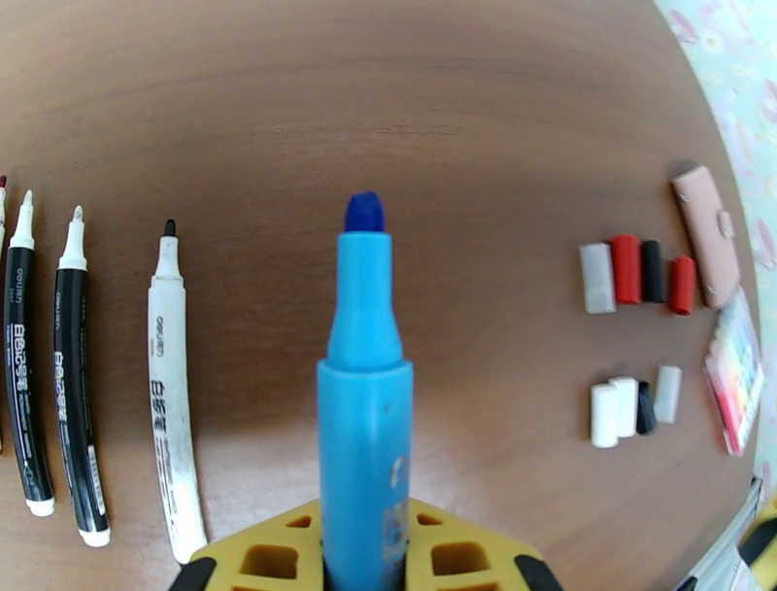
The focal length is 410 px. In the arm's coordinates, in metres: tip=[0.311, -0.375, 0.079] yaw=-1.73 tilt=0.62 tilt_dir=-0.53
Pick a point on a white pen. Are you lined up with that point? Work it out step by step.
White pen: pixel (169, 388)
Where the gripper would land if it went straight down: (328, 444)
Error right in the image ≈ -0.061 m
Error up in the image ≈ 0.024 m
Image right, in the arm's axes = (cos(yaw), sin(yaw)) = (cos(-1.73), sin(-1.73)) = (-0.159, -0.987)
Image up, in the arm's axes = (-sin(yaw), cos(yaw)) = (0.987, -0.159)
Move = error right × image right + error up × image up = -0.061 × (-0.159, -0.987) + 0.024 × (0.987, -0.159) = (0.033, 0.056) m
New position = tip + move = (0.311, -0.375) + (0.033, 0.056) = (0.344, -0.319) m
Distance to move = √(0.033² + 0.056²) = 0.065 m
Lined up (within 0.02 m)? 0.065 ≥ 0.02, so no
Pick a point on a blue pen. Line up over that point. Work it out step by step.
Blue pen: pixel (363, 408)
Where the gripper would land if it went straight down: (328, 444)
Error right in the image ≈ -0.013 m, after correcting for the viewing angle (in raw pixels, the point is right of the landing spot)
Error up in the image ≈ 0.031 m
Image right, in the arm's axes = (cos(yaw), sin(yaw)) = (cos(-1.73), sin(-1.73)) = (-0.159, -0.987)
Image up, in the arm's axes = (-sin(yaw), cos(yaw)) = (0.987, -0.159)
Move = error right × image right + error up × image up = -0.013 × (-0.159, -0.987) + 0.031 × (0.987, -0.159) = (0.033, 0.008) m
New position = tip + move = (0.311, -0.375) + (0.033, 0.008) = (0.344, -0.367) m
Distance to move = √(0.033² + 0.008²) = 0.034 m
Lined up already (within 0.02 m)? 0.034 ≥ 0.02, so no
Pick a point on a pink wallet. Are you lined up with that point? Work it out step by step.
Pink wallet: pixel (710, 232)
Where the gripper would land if it went straight down: (328, 444)
Error right in the image ≈ 0.290 m
Error up in the image ≈ 0.122 m
Image right, in the arm's axes = (cos(yaw), sin(yaw)) = (cos(-1.73), sin(-1.73)) = (-0.159, -0.987)
Image up, in the arm's axes = (-sin(yaw), cos(yaw)) = (0.987, -0.159)
Move = error right × image right + error up × image up = 0.290 × (-0.159, -0.987) + 0.122 × (0.987, -0.159) = (0.074, -0.306) m
New position = tip + move = (0.311, -0.375) + (0.074, -0.306) = (0.385, -0.681) m
Distance to move = √(0.074² + (-0.306)²) = 0.315 m
Lined up (within 0.02 m)? 0.315 ≥ 0.02, so no
